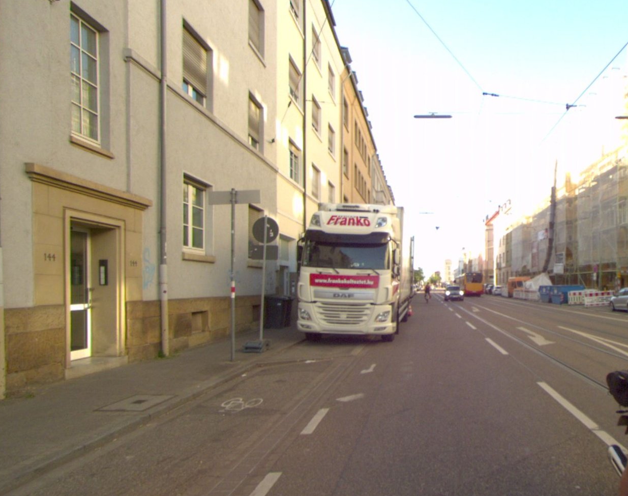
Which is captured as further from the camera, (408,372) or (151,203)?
(151,203)

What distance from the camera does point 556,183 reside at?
133 feet

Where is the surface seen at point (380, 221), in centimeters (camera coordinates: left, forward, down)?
(-180, 1195, -68)

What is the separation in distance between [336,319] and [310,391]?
4262 mm

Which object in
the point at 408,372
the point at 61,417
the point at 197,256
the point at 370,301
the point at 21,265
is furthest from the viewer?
the point at 197,256

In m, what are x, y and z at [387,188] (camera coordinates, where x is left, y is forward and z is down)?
(-10.62, 64.16, -8.08)

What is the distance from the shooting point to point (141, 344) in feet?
31.6

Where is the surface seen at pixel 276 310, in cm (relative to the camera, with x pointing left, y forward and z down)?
(96, 1564, 201)

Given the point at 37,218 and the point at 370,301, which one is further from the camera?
the point at 370,301

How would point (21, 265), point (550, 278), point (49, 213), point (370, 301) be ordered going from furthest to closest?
point (550, 278) > point (370, 301) > point (49, 213) > point (21, 265)

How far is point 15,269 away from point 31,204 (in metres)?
0.91

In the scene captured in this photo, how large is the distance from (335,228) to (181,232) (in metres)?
3.37

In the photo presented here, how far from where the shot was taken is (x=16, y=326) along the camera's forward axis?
717 cm

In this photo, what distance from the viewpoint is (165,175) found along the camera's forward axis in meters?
10.7

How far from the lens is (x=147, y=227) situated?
33.2 ft

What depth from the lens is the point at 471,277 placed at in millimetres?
54836

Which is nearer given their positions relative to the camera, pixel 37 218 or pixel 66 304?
pixel 37 218

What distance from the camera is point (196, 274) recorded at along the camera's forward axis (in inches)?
466

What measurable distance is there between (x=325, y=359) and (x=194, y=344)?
125 inches

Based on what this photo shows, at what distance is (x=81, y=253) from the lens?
915cm

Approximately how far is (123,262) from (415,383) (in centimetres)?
549

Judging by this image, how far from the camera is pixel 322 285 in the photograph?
38.7 feet

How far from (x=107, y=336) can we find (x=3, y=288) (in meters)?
2.21
